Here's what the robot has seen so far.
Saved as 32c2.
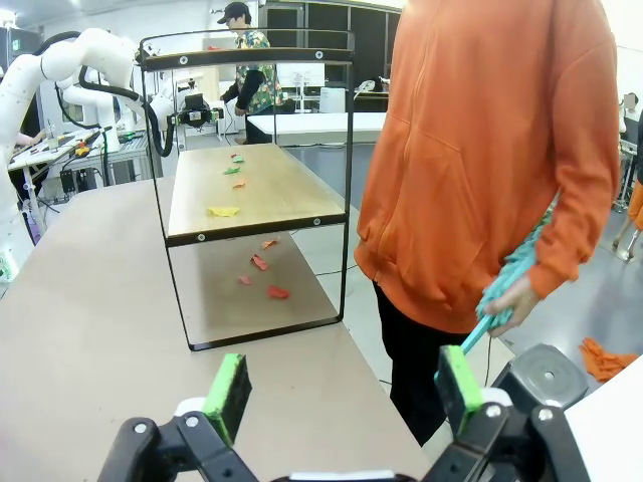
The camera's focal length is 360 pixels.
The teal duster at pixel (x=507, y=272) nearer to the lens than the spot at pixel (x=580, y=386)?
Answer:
yes
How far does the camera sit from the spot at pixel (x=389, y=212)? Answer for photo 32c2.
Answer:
689 mm
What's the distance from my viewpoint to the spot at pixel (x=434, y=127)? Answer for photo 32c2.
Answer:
538 mm
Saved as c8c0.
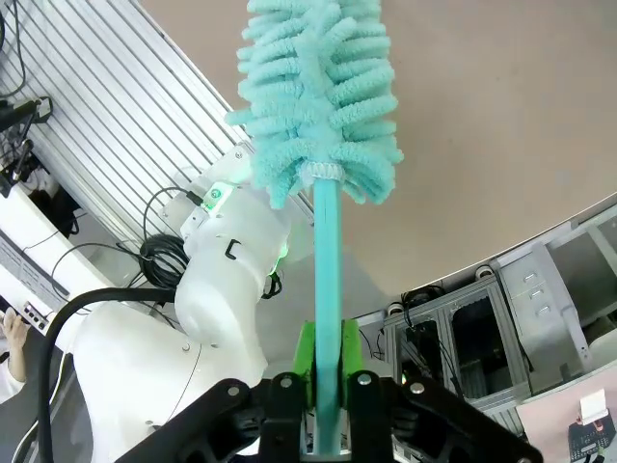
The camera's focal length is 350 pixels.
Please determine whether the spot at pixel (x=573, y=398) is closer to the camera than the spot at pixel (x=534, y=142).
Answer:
no
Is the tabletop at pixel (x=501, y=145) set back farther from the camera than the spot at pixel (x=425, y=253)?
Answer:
no
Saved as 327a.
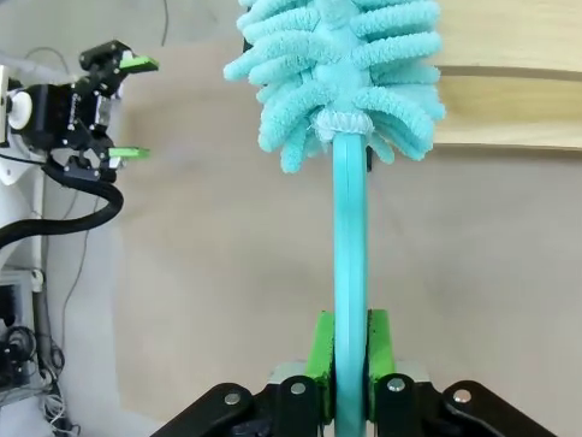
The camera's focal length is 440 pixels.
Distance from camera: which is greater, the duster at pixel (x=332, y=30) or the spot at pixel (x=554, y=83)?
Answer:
the spot at pixel (x=554, y=83)
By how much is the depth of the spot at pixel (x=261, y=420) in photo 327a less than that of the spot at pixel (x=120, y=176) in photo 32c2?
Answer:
2303 mm
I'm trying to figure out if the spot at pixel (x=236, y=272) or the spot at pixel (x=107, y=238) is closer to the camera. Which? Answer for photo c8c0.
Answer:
the spot at pixel (x=236, y=272)
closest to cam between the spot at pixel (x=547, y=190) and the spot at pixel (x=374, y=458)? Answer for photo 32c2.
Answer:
the spot at pixel (x=374, y=458)
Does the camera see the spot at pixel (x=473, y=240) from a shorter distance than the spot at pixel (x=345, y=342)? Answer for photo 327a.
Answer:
no
